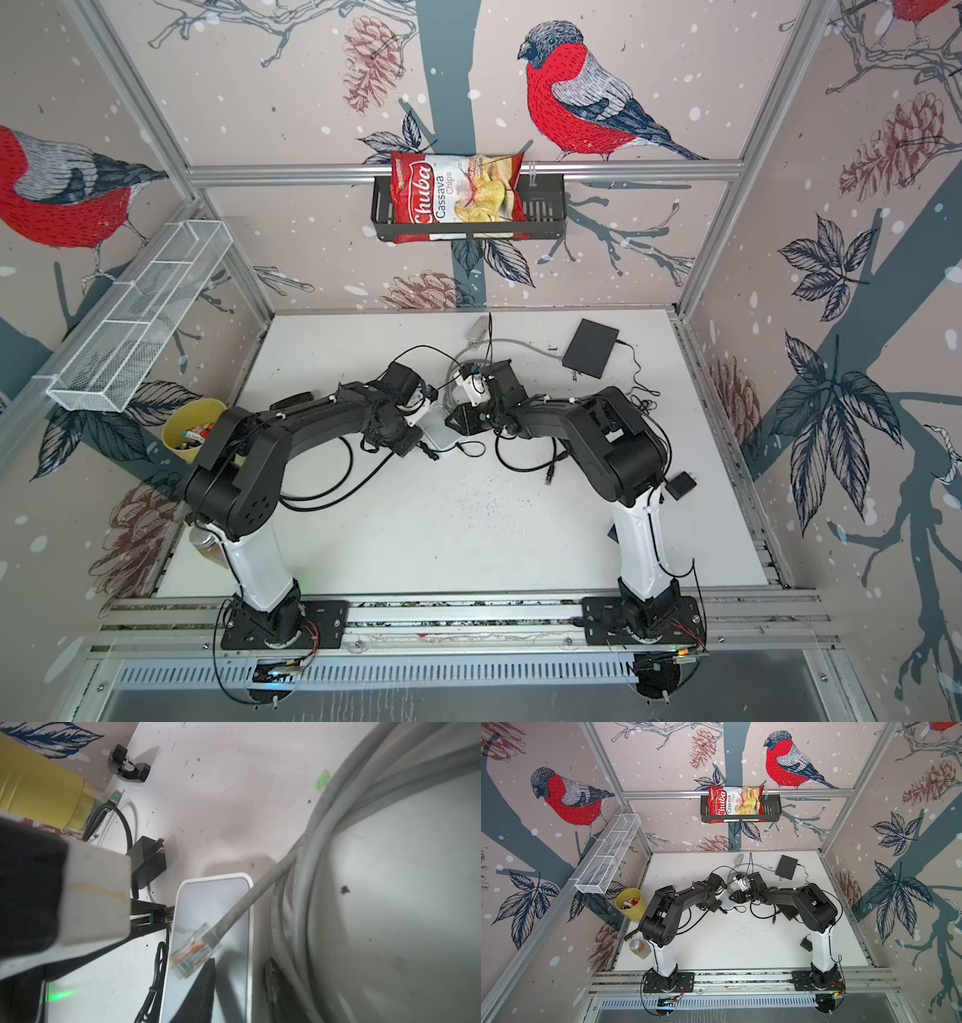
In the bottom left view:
How far off is the switch at pixel [208, 904] from the fingertips in each gripper direction? A rough figure will do. Don't use digits.
Answer:
left by two centimetres, then up by two centimetres, then forward by three centimetres
